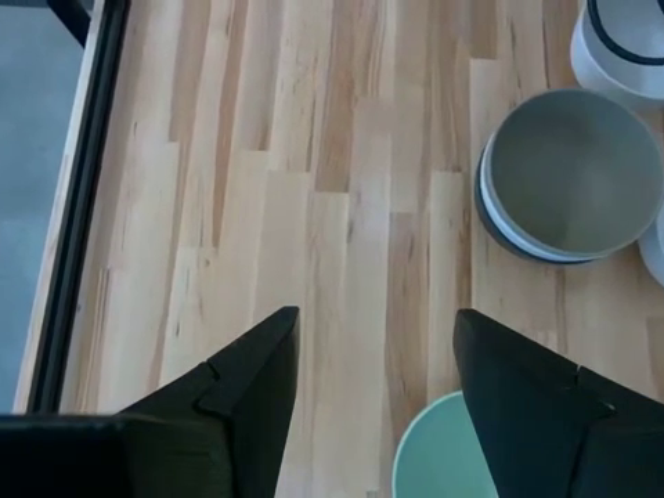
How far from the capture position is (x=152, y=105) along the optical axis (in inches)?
20.32

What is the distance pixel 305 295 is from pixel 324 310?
26mm

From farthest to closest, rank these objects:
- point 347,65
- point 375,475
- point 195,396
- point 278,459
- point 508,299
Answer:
point 347,65, point 508,299, point 375,475, point 278,459, point 195,396

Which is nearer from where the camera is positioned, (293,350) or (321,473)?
(293,350)

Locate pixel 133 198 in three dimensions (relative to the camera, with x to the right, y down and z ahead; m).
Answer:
(-0.215, -0.055, 0.491)

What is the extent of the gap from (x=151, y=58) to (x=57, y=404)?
39.0 cm

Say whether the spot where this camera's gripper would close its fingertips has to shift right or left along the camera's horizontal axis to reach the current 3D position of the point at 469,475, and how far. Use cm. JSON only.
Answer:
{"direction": "right", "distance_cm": 11.3}

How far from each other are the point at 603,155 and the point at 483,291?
177mm

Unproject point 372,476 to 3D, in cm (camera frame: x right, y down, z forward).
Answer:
(3.9, 21.9, 42.7)

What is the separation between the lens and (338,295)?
46.5cm

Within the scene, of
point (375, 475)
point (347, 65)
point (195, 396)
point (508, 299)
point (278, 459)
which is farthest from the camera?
point (347, 65)

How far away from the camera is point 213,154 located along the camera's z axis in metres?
0.502

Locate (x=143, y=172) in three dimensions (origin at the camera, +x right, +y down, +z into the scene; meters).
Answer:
(-0.207, -0.084, 0.498)

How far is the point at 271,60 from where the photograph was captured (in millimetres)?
528

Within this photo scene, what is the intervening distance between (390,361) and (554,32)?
1.437 ft

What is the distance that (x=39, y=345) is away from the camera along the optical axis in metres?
0.441

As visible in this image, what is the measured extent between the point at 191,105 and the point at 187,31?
10.0 centimetres

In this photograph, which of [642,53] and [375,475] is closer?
[375,475]

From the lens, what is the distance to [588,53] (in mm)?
449

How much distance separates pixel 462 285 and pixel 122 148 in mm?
402

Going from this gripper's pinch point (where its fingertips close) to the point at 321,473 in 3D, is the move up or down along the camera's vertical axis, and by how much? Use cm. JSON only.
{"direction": "down", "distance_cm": 19.6}

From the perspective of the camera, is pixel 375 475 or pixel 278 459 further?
pixel 375 475

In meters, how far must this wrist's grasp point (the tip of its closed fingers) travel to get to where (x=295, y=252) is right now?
0.371

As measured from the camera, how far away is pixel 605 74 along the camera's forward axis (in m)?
0.436

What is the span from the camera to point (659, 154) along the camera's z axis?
38.1 cm

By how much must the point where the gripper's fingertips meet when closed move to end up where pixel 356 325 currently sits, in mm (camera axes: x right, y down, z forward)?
(12, 59, 349)

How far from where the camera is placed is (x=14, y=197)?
55.88 inches
